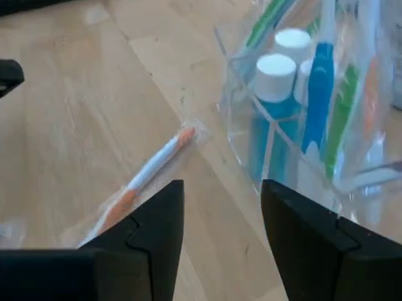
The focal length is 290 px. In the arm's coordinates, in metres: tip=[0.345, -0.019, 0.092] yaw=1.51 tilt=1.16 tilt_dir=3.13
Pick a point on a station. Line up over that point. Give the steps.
Station: at (311, 104)
Where the gripper would land: (230, 285)
Offset right in the picture: about 0.048 m
Offset up in the picture: about 0.053 m
Picture right, in the arm's axes = (cos(yaw), sin(yaw)) = (cos(1.51), sin(1.51)) = (0.061, 0.998)
Picture up, in the arm's axes = (-sin(yaw), cos(yaw)) = (-0.998, 0.061)
Move = offset right * picture right + offset up * picture up = 0.048 * (0.061, 0.998) + 0.053 * (-0.998, 0.061) = (-0.050, 0.051) m
Goal = tip + move = (0.345, -0.019) + (-0.050, 0.051) = (0.295, 0.032) m
Length of the move = sqrt((-0.050)^2 + 0.051^2) = 0.071 m
Lined up already (within 0.02 m)? 0.071 >= 0.02, so no
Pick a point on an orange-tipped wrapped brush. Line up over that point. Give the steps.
Orange-tipped wrapped brush: at (141, 180)
Where the gripper would land: (230, 285)
Offset right in the picture: about -0.061 m
Offset up in the picture: about 0.072 m
Picture right, in the arm's axes = (cos(yaw), sin(yaw)) = (cos(1.51), sin(1.51)) = (0.061, 0.998)
Picture up, in the arm's axes = (-sin(yaw), cos(yaw)) = (-0.998, 0.061)
Move = offset right * picture right + offset up * picture up = -0.061 * (0.061, 0.998) + 0.072 * (-0.998, 0.061) = (-0.076, -0.056) m
Goal = tip + move = (0.345, -0.019) + (-0.076, -0.056) = (0.269, -0.075) m
Length of the move = sqrt((-0.076)^2 + (-0.056)^2) = 0.094 m
Lined up already (within 0.02 m)? 0.094 >= 0.02, so no
